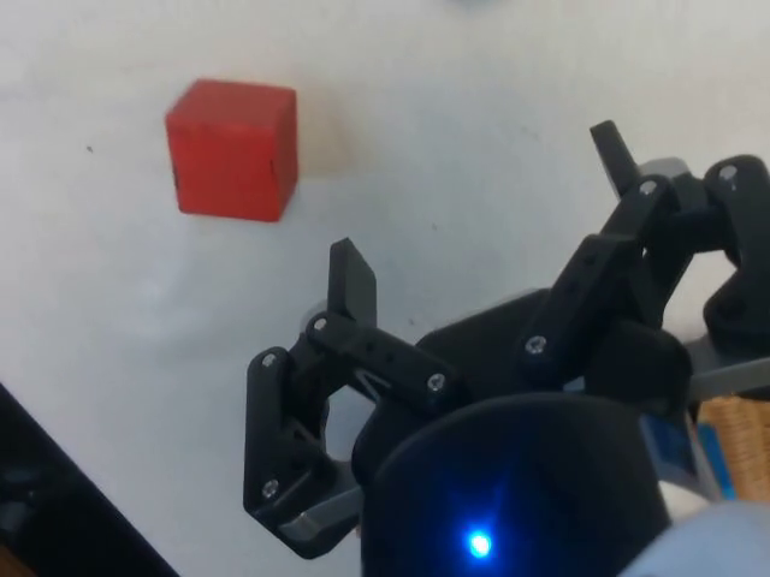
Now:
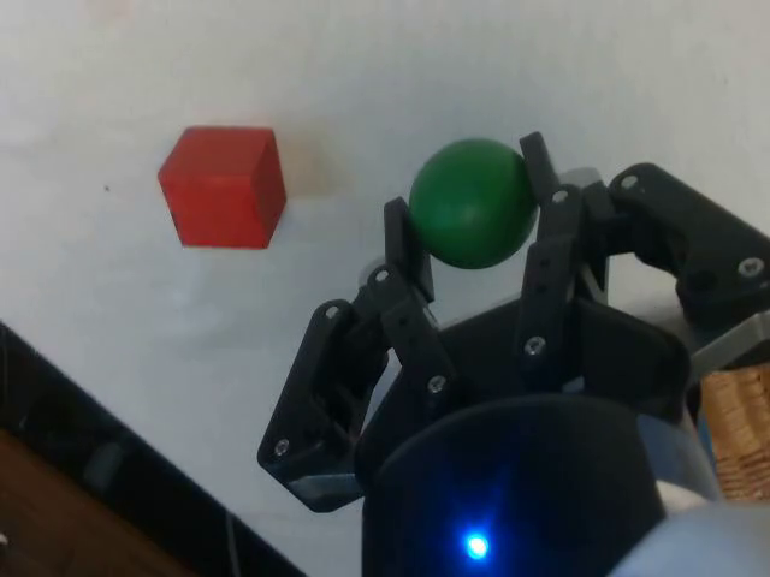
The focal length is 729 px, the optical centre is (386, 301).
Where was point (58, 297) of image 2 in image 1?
[6, 282]
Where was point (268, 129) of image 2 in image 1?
[291, 89]
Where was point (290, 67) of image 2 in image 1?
[328, 17]
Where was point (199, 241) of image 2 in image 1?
[200, 207]
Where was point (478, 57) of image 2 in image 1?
[539, 22]
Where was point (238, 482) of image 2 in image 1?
[183, 527]
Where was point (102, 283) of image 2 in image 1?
[63, 267]
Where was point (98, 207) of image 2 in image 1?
[74, 171]
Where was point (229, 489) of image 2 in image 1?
[170, 536]
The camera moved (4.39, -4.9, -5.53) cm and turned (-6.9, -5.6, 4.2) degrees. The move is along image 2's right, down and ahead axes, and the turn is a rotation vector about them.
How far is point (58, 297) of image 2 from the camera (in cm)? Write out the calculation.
Same point in image 1: (6, 282)
Lens distortion: small
Without the rotation = (6, 282) rotated by (6.9, 5.6, -4.2) degrees = (86, 221)
Disparity in y = 221 - 297 = -76 px
Pixels from centre = 221 - 301 = -80 px
Depth = (focal length * move down - pixels from centre * move ahead) / disparity = (729 * (-4.9) - (-80) * (-5.53)) / (-76) = (-3572.1 - 442.4) / (-76) = -4014.5 / (-76) = 52.8 cm
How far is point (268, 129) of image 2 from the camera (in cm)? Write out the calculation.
Same point in image 1: (291, 89)
Lens distortion: small
Without the rotation = (291, 89) rotated by (6.9, 5.6, -4.2) degrees = (341, -2)
Disparity in y = -2 - 129 = -131 px
Pixels from centre = -2 - 301 = -303 px
Depth = (focal length * move down - pixels from centre * move ahead) / disparity = (729 * (-4.9) - (-303) * (-5.53)) / (-131) = (-3572.1 - 1675.59) / (-131) = -5247.69 / (-131) = 40.1 cm
